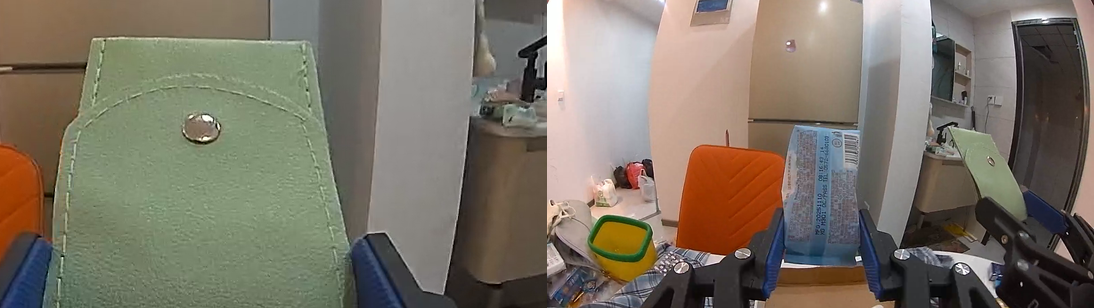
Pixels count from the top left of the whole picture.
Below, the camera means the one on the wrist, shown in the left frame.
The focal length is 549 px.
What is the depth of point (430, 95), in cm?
112.3
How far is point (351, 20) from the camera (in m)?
1.272
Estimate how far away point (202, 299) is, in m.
0.113
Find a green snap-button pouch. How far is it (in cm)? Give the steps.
Pixel: (198, 210)
Edge pixels: (58, 195), (336, 195)
Span in pixels = 336 - 58 = 278 px
True span ~ 6.6 cm
Depth = focal length * true span / span in pixels = 549 * 6.6 / 278 = 13.0 cm
